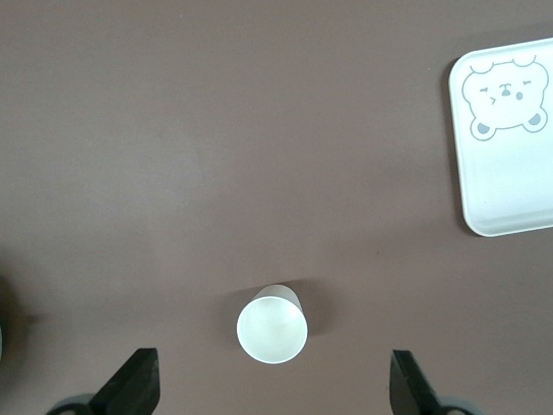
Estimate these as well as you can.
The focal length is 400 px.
In camera coordinates, the point at x=499, y=99 has a depth of 0.460 metres.
In camera coordinates, the point at x=532, y=322 has a depth of 0.484 metres.
In camera coordinates, the point at x=505, y=384 has a depth of 0.495 metres.
In camera coordinates, the point at x=303, y=44 has a depth of 0.474 metres.
In camera coordinates, the point at x=372, y=50 has a depth of 0.469 metres.
In camera coordinates, the point at x=503, y=18 has a depth of 0.453 metres.
Seen from the camera, the point at x=471, y=340 lies at a depth of 0.493 metres.
